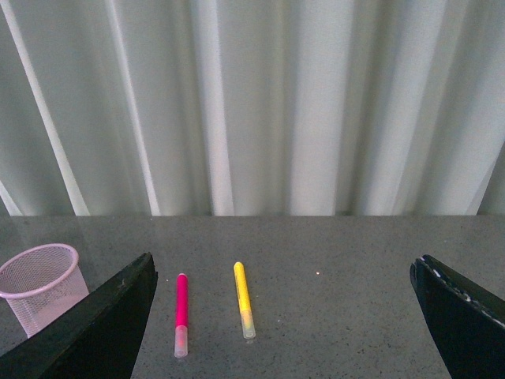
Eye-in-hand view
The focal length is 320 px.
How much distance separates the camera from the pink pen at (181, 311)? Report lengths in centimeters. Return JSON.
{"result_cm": 42.7}
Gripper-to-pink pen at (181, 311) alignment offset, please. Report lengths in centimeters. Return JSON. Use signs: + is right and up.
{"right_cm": -10.6, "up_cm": -28.3}
